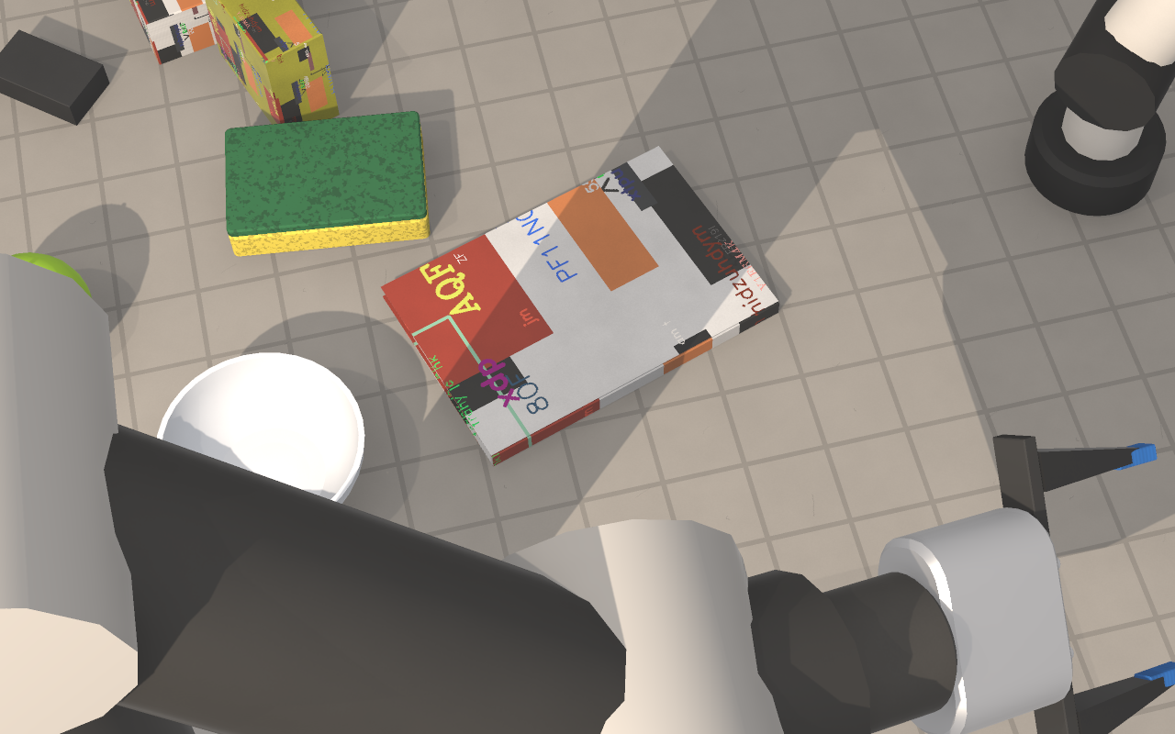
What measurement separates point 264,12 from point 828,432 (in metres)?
0.38

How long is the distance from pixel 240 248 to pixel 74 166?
120 mm

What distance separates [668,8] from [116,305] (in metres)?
0.37

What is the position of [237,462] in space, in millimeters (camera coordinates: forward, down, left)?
(1028, 50, 181)

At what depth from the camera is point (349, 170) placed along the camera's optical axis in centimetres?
109.2

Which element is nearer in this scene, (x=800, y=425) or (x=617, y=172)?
(x=800, y=425)

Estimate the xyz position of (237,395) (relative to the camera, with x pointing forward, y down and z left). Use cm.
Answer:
(102.9, 1.5, 18.1)

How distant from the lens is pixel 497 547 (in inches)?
39.60

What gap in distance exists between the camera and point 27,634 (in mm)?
511

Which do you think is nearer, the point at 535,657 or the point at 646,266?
the point at 535,657

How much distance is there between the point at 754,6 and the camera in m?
1.18

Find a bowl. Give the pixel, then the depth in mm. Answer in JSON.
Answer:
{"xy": [273, 421], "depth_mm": 1037}

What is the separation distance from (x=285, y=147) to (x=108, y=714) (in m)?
0.52

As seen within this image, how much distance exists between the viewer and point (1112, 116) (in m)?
1.03

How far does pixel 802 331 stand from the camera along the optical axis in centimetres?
106.5

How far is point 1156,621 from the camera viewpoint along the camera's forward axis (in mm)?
979

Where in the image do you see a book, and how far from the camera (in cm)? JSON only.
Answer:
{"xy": [577, 304], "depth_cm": 106.4}

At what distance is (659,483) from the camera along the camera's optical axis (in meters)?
1.02

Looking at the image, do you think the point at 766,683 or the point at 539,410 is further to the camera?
the point at 539,410
